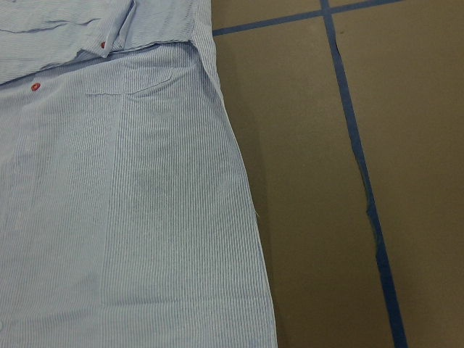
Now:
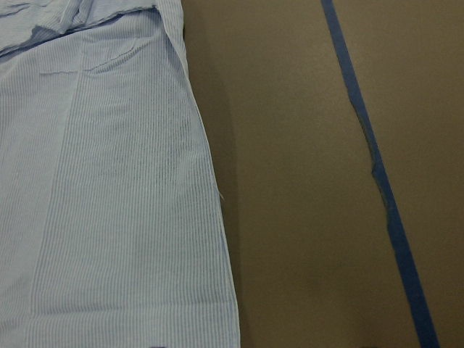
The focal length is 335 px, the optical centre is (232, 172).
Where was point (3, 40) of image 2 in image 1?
[43, 54]
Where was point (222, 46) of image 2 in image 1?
[251, 87]
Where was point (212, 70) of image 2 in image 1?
[243, 108]
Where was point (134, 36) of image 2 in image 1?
[171, 66]
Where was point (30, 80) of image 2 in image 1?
[75, 97]
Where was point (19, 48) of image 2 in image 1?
[61, 65]
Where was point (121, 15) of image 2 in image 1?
[158, 45]
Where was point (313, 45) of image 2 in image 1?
[326, 96]
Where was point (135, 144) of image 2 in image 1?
[180, 167]
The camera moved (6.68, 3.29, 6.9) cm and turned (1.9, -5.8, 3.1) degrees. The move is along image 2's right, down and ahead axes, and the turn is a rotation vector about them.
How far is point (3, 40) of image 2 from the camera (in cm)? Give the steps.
Same point in image 1: (43, 54)
Lens distortion: small
Without the rotation = (43, 54) rotated by (-1.9, 5.8, -3.1) degrees = (82, 81)
Shift in x = 82 − 3 = 79 px
Pixels from centre = 82 − 232 = -150 px
Depth = (focal length × move right − pixels from centre × move ahead) / shift = (335 × 6.68 − (-150) × 6.9) / 79 = (2237.8 − (-1035)) / 79 = 3272.8 / 79 = 41.4 cm
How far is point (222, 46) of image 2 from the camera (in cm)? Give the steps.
Same point in image 1: (251, 87)
Lens distortion: small
Without the rotation = (251, 87) rotated by (-1.9, 5.8, -3.1) degrees = (281, 96)
Shift in x = 281 − 222 = 59 px
Pixels from centre = 281 − 232 = 49 px
Depth = (focal length × move right − pixels from centre × move ahead) / shift = (335 × 6.68 − 49 × 6.9) / 59 = (2237.8 − 338.1) / 59 = 1899.7 / 59 = 32.2 cm
